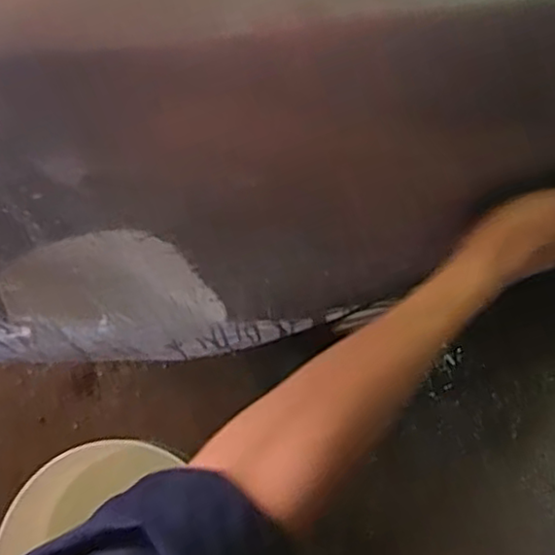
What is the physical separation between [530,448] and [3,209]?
1058mm

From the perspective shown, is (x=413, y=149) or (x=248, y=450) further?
(x=413, y=149)

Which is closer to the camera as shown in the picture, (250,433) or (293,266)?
(250,433)

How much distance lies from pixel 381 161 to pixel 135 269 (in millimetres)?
201

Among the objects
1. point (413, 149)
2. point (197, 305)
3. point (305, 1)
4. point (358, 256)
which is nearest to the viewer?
point (305, 1)

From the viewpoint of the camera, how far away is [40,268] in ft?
1.539

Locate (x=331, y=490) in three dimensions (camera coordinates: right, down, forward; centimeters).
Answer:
(3.2, 12.3, 38.3)

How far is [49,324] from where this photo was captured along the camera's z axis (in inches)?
22.68

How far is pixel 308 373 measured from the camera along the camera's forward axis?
426mm

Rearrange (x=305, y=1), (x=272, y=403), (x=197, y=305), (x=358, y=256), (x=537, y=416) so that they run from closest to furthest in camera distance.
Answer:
1. (x=305, y=1)
2. (x=272, y=403)
3. (x=358, y=256)
4. (x=197, y=305)
5. (x=537, y=416)

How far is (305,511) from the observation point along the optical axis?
14.67 inches

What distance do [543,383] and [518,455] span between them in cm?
17.0

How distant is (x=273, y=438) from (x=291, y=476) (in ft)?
0.086

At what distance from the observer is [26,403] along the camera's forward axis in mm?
1267

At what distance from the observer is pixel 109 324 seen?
592mm

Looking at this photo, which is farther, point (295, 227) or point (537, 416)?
point (537, 416)

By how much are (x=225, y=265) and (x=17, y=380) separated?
89.2 centimetres

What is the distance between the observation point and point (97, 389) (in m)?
1.263

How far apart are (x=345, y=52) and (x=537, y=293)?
97.8 cm

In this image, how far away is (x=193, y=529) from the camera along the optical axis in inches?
12.90

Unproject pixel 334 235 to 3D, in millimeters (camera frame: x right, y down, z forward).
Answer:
(45, -33, 499)

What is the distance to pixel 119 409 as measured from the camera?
49.28 inches

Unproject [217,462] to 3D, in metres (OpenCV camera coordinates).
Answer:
(-0.034, 0.109, 0.398)
